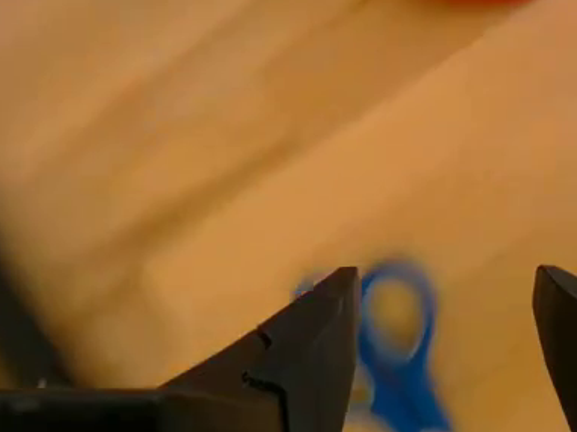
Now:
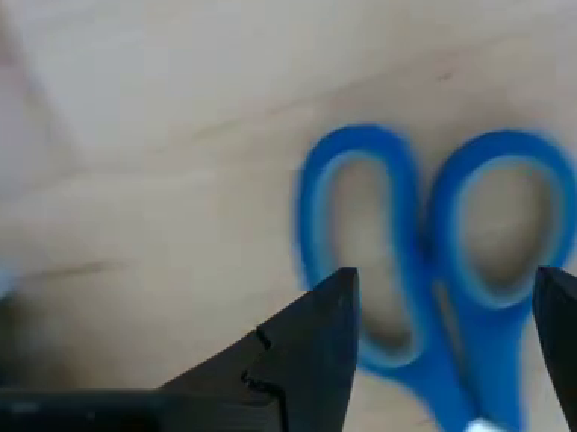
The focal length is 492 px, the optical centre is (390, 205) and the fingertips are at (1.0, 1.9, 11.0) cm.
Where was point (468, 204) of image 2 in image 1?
[380, 300]
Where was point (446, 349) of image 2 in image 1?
[392, 390]
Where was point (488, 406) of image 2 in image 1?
[426, 421]
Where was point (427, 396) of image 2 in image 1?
[393, 423]
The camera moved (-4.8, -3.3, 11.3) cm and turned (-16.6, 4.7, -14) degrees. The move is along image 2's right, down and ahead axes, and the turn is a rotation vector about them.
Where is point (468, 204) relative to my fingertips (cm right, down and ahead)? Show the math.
In image 1: (380, 300)
Lens distortion: small
Corrected for the turn = (380, 300) rotated by (16.6, -4.7, 14) degrees = (335, 147)
Shift in x = 335 - 468 = -133 px
Pixels from centre = 335 - 390 = -55 px
Depth = (focal length * move right - pixels from centre * move ahead) / shift = (492 * (-4.8) - (-55) * 11.3) / (-133) = (-2361.6 - (-621.5)) / (-133) = -1740.1 / (-133) = 13.1 cm
Right of the camera = (x - centre x) * depth / focal length = (468 - 390) * 13.1 / 492 = 2.1 cm
Down from the camera = (y - centre y) * depth / focal length = (204 - 205) * 13.1 / 492 = 0.0 cm
Offset = (right, down, depth) - fingertips = (2.1, 0.0, 13.1) - (1.0, 1.9, 11.0) = (1.1, -1.9, 2.1) cm
Would the fingertips close on that exact spot? no
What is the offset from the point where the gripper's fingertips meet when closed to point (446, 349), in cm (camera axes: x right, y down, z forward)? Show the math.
In image 1: (392, 390)
Lens distortion: small
Corrected for the turn = (392, 390) rotated by (16.6, -4.7, 14) degrees = (327, 232)
Shift in x = 327 - 446 = -119 px
Pixels from centre = 327 - 390 = -63 px
Depth = (focal length * move right - pixels from centre * move ahead) / shift = (492 * (-4.8) - (-63) * 11.3) / (-119) = (-2361.6 - (-711.9)) / (-119) = -1649.7 / (-119) = 13.9 cm
Right of the camera = (x - centre x) * depth / focal length = (446 - 390) * 13.9 / 492 = 1.6 cm
Down from the camera = (y - centre y) * depth / focal length = (349 - 205) * 13.9 / 492 = 4.1 cm
Offset = (right, down, depth) - fingertips = (1.6, 4.1, 13.9) - (1.0, 1.9, 11.0) = (0.6, 2.2, 2.9) cm
Would the fingertips close on that exact spot? no
